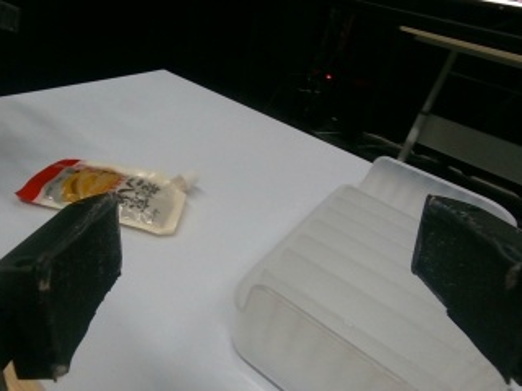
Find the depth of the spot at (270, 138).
It's about 57.2 centimetres away.
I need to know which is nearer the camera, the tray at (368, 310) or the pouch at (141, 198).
The tray is closest.
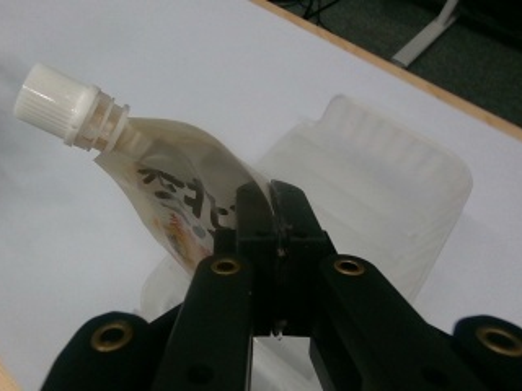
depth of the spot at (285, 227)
It's roughly 8.6 centimetres from the lens.
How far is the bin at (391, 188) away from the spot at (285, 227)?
I get 25.0 centimetres.
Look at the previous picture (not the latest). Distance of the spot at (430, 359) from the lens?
Its depth is about 24.9 centimetres.
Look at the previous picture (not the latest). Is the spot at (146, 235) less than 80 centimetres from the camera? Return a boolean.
true
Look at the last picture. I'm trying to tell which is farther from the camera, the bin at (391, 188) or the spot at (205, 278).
The bin at (391, 188) is further.
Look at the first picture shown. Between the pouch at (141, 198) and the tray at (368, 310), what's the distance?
Estimated: 23.2 centimetres.
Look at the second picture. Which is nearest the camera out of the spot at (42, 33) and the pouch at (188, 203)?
The pouch at (188, 203) is the nearer one.
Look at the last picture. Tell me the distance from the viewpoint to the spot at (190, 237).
Roughly 13.8 centimetres from the viewpoint.
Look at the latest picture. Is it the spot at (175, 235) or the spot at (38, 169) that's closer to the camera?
Closer: the spot at (175, 235)
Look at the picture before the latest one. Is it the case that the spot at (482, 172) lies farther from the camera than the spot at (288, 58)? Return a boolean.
true
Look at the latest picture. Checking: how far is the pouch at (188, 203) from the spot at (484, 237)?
About 32.9 centimetres, straight-line.
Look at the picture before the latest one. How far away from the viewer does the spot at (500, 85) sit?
The camera is 175.9 centimetres from the spot at (500, 85).
